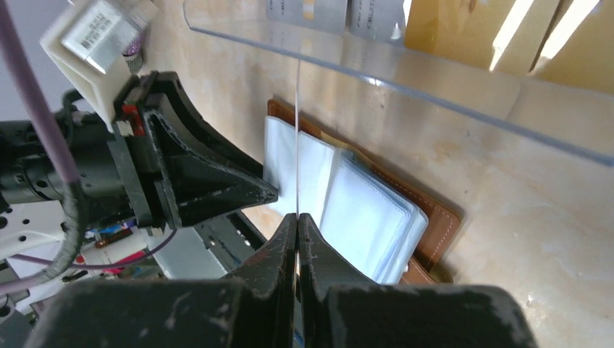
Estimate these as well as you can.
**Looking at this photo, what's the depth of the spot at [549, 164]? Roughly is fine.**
0.13 meters

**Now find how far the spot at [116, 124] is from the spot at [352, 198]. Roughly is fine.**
0.15 meters

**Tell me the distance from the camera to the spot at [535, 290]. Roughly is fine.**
0.15 meters

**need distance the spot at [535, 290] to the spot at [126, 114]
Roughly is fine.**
0.24 meters

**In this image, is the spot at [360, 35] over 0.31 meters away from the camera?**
No

